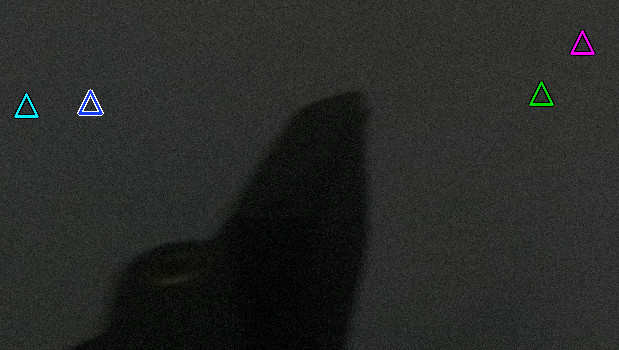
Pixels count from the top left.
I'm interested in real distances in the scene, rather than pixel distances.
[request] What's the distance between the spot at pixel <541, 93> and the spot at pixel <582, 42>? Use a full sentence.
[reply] The straight-line distance between the spot at pixel <541, 93> and the spot at pixel <582, 42> is 2.6 cm.
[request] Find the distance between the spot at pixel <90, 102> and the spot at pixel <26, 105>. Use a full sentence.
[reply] A string stretched from the spot at pixel <90, 102> to the spot at pixel <26, 105> would measure 1.6 cm.
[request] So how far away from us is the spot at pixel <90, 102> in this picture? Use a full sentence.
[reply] From where the picture was taken, the spot at pixel <90, 102> is about 20.4 cm away.
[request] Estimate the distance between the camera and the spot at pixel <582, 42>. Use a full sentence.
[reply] The z-distance from the camera to the spot at pixel <582, 42> is 19.8 cm.
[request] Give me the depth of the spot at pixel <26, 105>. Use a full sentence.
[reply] Looking through the camera, the spot at pixel <26, 105> is about 20.6 cm away.
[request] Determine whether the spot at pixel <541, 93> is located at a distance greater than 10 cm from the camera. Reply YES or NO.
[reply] YES.
